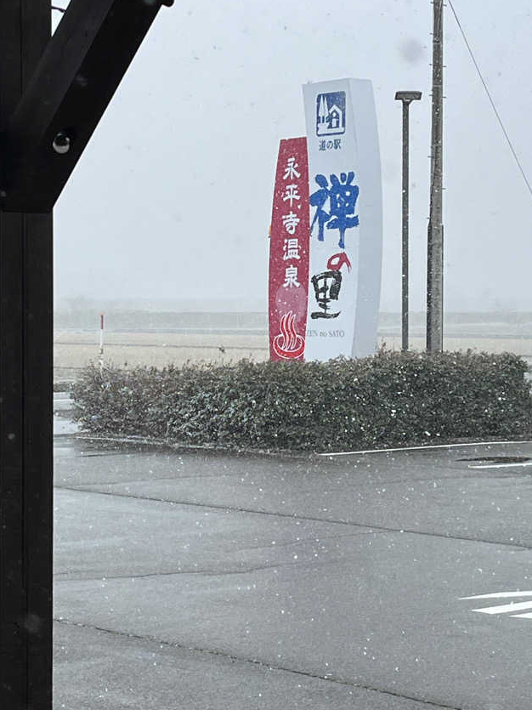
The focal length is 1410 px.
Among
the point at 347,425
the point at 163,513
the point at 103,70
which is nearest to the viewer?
the point at 103,70

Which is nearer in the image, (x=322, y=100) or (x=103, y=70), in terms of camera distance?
(x=103, y=70)

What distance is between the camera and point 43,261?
407 centimetres

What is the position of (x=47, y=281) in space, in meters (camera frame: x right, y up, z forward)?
(-0.64, 0.21, 4.09)

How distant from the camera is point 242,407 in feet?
56.0

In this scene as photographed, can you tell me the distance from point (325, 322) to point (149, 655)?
1258 cm

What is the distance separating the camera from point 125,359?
5432 centimetres

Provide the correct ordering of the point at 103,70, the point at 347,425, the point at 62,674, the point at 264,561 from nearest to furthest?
the point at 103,70, the point at 62,674, the point at 264,561, the point at 347,425

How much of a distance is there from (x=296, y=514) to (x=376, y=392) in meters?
5.75

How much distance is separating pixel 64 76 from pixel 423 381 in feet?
47.8

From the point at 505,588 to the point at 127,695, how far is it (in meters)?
3.32

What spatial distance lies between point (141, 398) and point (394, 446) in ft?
11.5

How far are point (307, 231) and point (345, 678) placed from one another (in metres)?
13.2

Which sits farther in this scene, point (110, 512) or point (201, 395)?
point (201, 395)

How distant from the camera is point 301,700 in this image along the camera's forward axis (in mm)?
6180

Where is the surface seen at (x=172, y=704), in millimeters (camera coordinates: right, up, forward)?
(-405, -1507, 6109)

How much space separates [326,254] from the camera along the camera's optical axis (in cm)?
1915

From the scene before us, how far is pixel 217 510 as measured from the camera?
12.2 meters

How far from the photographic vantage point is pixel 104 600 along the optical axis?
839cm

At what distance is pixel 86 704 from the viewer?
20.0 ft

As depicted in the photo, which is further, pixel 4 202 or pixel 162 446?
pixel 162 446

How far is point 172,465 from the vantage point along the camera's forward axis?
617 inches

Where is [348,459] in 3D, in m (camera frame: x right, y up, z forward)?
(0.94, -1.19, 16.09)
